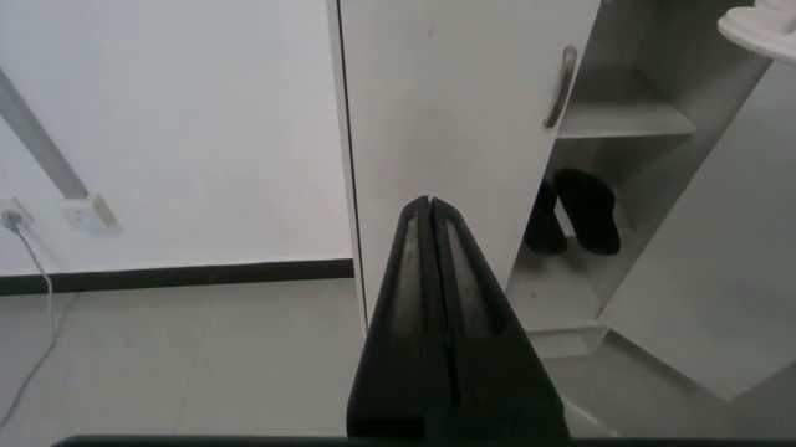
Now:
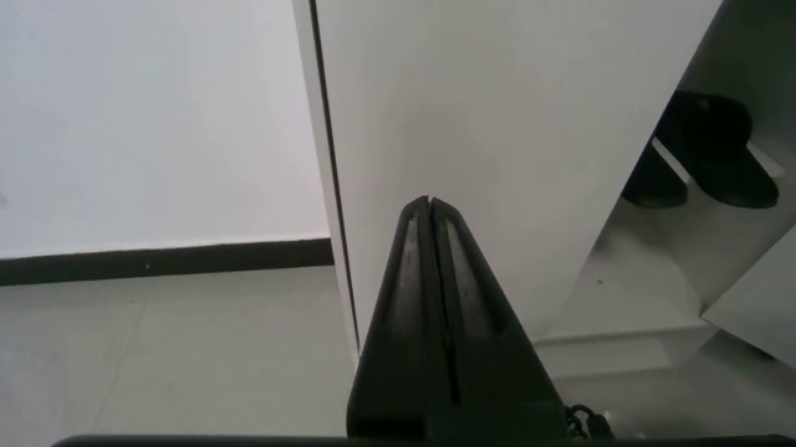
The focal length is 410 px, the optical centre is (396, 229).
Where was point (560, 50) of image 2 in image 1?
[477, 197]
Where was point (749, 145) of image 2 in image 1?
[613, 212]
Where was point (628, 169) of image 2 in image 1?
[523, 242]
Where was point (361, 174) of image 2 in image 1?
[381, 247]
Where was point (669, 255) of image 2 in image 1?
[583, 275]
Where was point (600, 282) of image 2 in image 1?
[533, 294]
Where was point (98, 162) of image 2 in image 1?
[193, 209]
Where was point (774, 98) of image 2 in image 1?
[629, 186]
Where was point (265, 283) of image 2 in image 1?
[300, 290]
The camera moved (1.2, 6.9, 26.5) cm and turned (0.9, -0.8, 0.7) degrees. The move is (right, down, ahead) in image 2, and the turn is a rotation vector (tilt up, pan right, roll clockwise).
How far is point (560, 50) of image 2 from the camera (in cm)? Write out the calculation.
Same point in image 1: (477, 197)
Lens distortion: small
Corrected for the turn = (477, 197) rotated by (-0.9, 0.8, -0.7) degrees = (483, 202)
Parallax in y = 202 - 50 = 152 px
Pixels from centre = 202 - 229 = -27 px
Depth = (focal length × move down - pixels from centre × move ahead) / parallax = (410 × 6.9 - (-27) × 26.5) / 152 = (2829 - (-715.5)) / 152 = 3544.5 / 152 = 23.3 cm
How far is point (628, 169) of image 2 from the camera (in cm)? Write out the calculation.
Same point in image 1: (523, 242)
Lens distortion: small
Corrected for the turn = (523, 242) rotated by (-0.9, 0.8, -0.7) degrees = (530, 247)
Parallax in x = 530 - 628 = -98 px
Pixels from centre = 530 - 396 = 134 px
Depth = (focal length × move right - pixels from centre × move ahead) / parallax = (410 × 1.2 - 134 × 26.5) / (-98) = (492 - 3551) / (-98) = -3059 / (-98) = 31.2 cm
